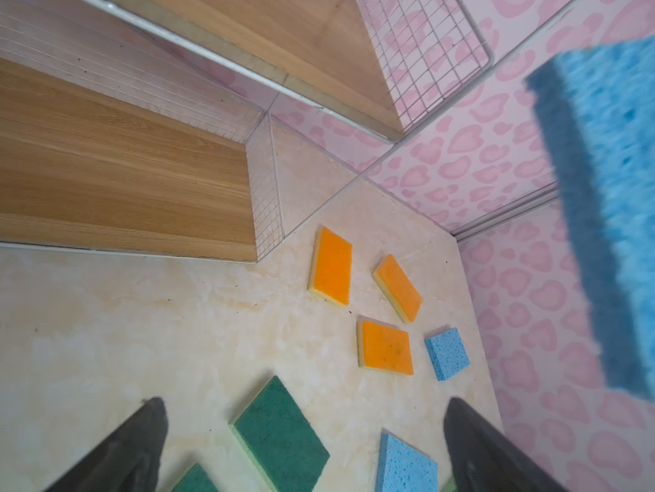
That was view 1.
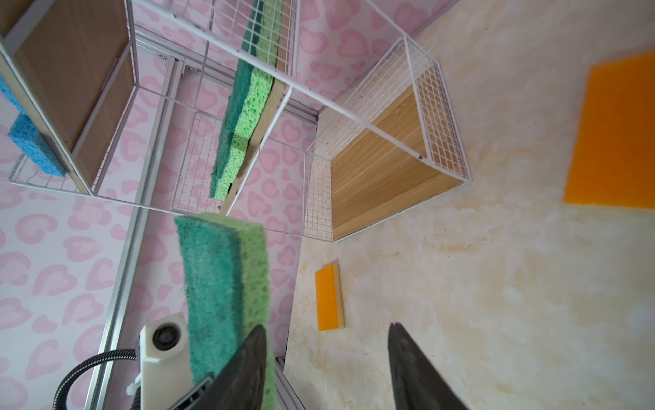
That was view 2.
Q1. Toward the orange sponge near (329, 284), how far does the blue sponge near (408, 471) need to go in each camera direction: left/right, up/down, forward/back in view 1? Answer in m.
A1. 0.12 m to the left / 0.26 m up / 0.03 m forward

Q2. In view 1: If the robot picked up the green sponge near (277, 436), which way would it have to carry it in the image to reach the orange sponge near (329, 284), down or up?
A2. Up

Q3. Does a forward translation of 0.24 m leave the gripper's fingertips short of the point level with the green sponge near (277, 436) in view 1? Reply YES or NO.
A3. NO

